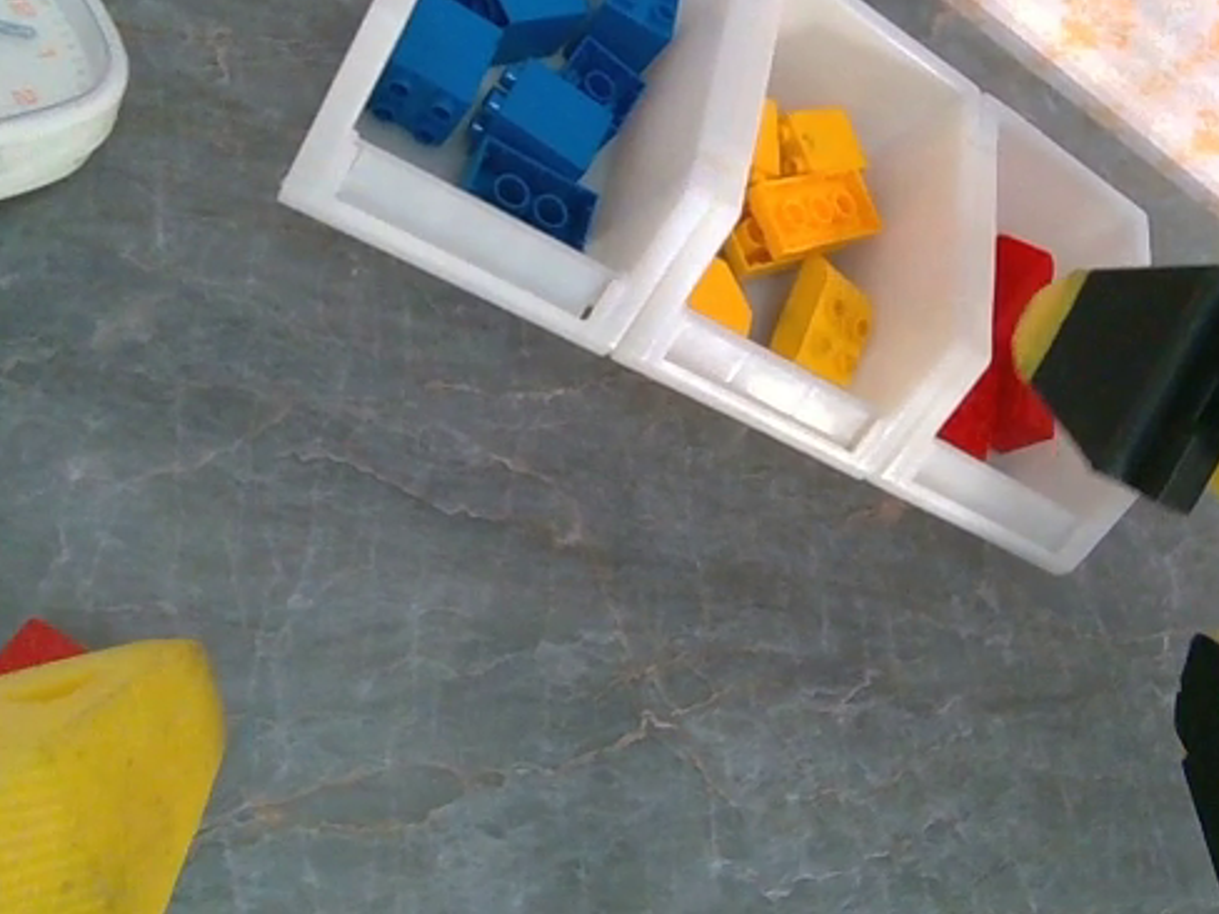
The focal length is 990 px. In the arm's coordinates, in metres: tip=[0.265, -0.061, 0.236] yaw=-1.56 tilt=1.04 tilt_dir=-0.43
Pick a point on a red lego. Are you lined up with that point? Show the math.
Red lego: at (38, 643)
Spot straight below the gripper: (210, 752)
Offset right in the image ≈ -0.048 m
Offset up in the image ≈ 0.022 m
Image right, in the arm's axes = (cos(yaw), sin(yaw)) = (cos(-1.56), sin(-1.56)) = (0.011, -1.000)
Image up, in the arm's axes = (-sin(yaw), cos(yaw)) = (1.000, 0.011)
Move = offset right · image right + offset up · image up = -0.048 · (0.011, -1.000) + 0.022 · (1.000, 0.011) = (0.021, 0.048) m
Target = tip + move = (0.265, -0.061) + (0.021, 0.048) = (0.286, -0.013) m
Distance to move = √(0.021² + 0.048²) = 0.052 m
Lined up (within 0.02 m)? 0.052 ≥ 0.02, so no
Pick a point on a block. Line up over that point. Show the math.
Block: at (823, 330)
Spot straight below the gripper: (210, 752)
Offset right in the image ≈ 0.193 m
Offset up in the image ≈ 0.159 m
Image right, in the arm's axes = (cos(yaw), sin(yaw)) = (cos(-1.56), sin(-1.56)) = (0.011, -1.000)
Image up, in the arm's axes = (-sin(yaw), cos(yaw)) = (1.000, 0.011)
Move = offset right · image right + offset up · image up = 0.193 · (0.011, -1.000) + 0.159 · (1.000, 0.011) = (0.161, -0.191) m
Target = tip + move = (0.265, -0.061) + (0.161, -0.191) = (0.426, -0.252) m
Distance to move = √(0.161² + (-0.191)²) = 0.250 m
Lined up before moving (within 0.02 m)? 0.250 ≥ 0.02, so no
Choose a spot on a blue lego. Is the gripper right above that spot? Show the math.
Blue lego: at (438, 63)
Spot straight below the gripper: (210, 752)
Offset right in the image ≈ 0.025 m
Offset up in the image ≈ 0.220 m
Image right, in the arm's axes = (cos(yaw), sin(yaw)) = (cos(-1.56), sin(-1.56)) = (0.011, -1.000)
Image up, in the arm's axes = (-sin(yaw), cos(yaw)) = (1.000, 0.011)
Move = offset right · image right + offset up · image up = 0.025 · (0.011, -1.000) + 0.220 · (1.000, 0.011) = (0.220, -0.023) m
Target = tip + move = (0.265, -0.061) + (0.220, -0.023) = (0.485, -0.084) m
Distance to move = √(0.220² + (-0.023)²) = 0.221 m
Lined up (within 0.02 m)? 0.221 ≥ 0.02, so no
